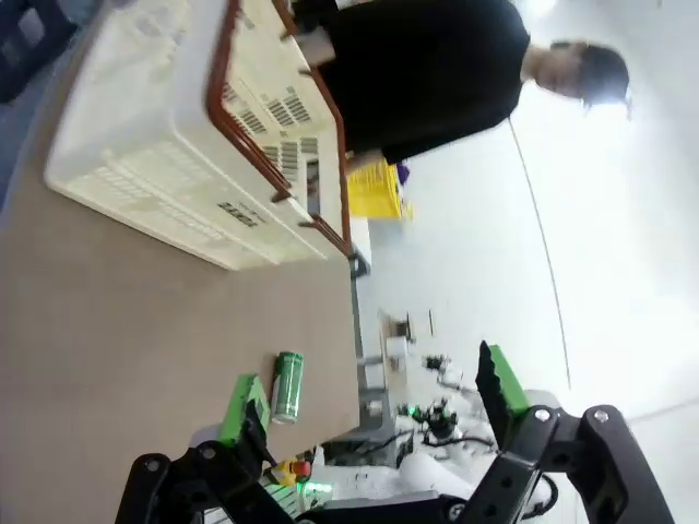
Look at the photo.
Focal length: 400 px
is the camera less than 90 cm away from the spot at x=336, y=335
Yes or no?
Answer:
No.
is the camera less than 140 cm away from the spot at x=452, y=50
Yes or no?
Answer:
Yes.
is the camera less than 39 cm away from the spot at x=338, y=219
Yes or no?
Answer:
No.
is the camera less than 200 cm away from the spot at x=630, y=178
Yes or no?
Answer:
No.
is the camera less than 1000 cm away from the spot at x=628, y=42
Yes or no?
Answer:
Yes.
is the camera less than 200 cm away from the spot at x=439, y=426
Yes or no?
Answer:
Yes.
